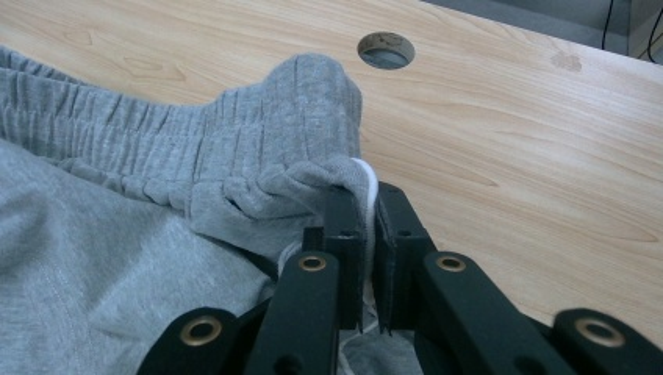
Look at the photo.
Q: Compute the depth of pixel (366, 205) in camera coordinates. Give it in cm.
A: 10.2 cm
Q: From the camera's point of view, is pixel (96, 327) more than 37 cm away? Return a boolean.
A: false
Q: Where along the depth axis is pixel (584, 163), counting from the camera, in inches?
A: 9.3 in
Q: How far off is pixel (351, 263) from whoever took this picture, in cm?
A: 8.0 cm
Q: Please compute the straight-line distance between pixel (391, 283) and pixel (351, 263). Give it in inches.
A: 0.4 in
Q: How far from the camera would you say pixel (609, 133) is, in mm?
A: 251 mm
